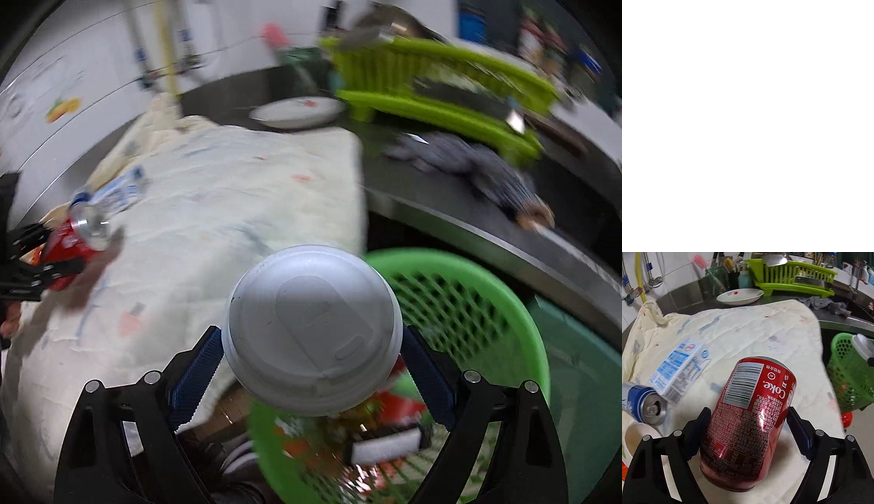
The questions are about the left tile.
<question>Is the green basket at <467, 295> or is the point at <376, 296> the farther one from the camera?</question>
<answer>the green basket at <467, 295></answer>
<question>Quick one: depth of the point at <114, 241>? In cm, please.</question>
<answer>24.2 cm</answer>
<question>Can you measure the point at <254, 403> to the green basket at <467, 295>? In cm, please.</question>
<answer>23.1 cm</answer>
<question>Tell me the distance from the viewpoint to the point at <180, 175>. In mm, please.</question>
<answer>320 mm</answer>
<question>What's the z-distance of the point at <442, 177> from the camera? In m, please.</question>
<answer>0.255 m</answer>
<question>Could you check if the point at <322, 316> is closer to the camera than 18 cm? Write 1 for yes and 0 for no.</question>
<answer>1</answer>
